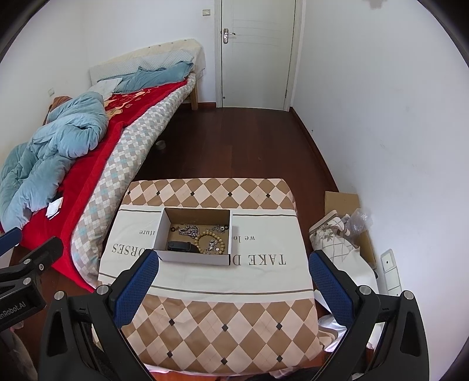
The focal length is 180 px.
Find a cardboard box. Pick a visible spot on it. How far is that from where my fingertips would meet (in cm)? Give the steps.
Where the fingertips would meet: at (234, 249), depth ≈ 12.9 cm
Cardboard box: at (173, 217), depth ≈ 47.3 cm
Ahead = object depth - fingertip depth = 47.3 - 12.9 = 34.4 cm
Right of the fingertips ≈ -16.4 cm
Down from the fingertips ≈ 1.3 cm
Total distance = √(ahead² + right² + down²) = √(34.4² + (-16.4)² + 1.3²) = 38.1 cm
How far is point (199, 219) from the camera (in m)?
0.477
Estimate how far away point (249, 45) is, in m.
1.444
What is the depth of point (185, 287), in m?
0.382
